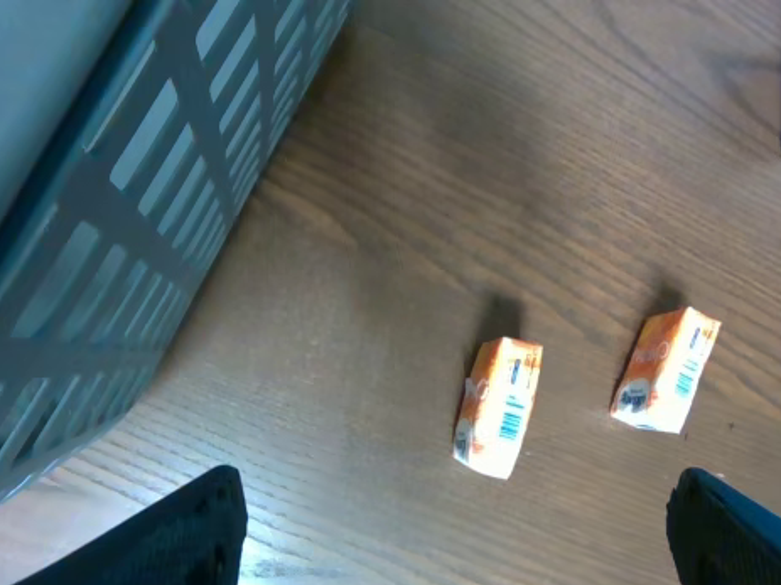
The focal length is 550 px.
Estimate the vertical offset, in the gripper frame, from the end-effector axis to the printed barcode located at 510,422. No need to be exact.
Down by 12 cm
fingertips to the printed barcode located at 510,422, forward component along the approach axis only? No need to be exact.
17 cm
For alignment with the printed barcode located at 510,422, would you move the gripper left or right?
Right
